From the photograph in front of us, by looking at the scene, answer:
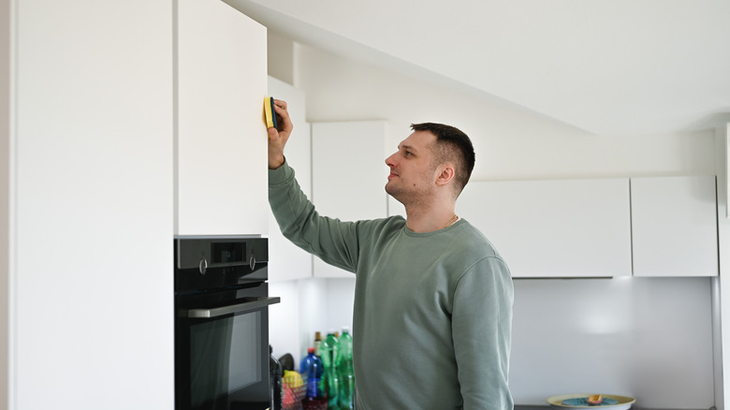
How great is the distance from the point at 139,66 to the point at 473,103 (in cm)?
210

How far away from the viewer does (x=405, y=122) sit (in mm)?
3307

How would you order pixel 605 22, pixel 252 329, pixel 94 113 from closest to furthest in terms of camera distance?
pixel 94 113, pixel 252 329, pixel 605 22

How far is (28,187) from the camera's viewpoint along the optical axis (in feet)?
3.72

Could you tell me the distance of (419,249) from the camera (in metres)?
1.82

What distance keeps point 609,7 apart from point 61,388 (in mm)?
2131

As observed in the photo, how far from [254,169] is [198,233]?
28 cm

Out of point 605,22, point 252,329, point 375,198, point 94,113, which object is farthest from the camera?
point 375,198

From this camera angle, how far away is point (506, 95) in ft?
9.74

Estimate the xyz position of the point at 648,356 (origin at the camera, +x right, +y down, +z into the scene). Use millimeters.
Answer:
(1201, 641, 3266)

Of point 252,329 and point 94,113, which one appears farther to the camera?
point 252,329

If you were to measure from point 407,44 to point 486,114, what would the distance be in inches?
24.7

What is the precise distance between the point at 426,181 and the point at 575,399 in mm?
1781

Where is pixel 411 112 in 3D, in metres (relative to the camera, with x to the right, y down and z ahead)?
(0.20, -0.40, 3.31)

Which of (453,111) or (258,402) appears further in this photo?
(453,111)

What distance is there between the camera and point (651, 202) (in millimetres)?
3016

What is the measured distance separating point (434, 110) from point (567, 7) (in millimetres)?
845

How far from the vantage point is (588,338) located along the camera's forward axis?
3344 mm

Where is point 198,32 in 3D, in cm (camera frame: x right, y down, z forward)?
(-33, -35, 155)

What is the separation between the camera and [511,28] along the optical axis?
2717 millimetres

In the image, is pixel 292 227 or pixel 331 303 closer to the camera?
pixel 292 227

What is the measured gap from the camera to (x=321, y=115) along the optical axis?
11.0 feet

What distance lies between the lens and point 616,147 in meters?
3.14
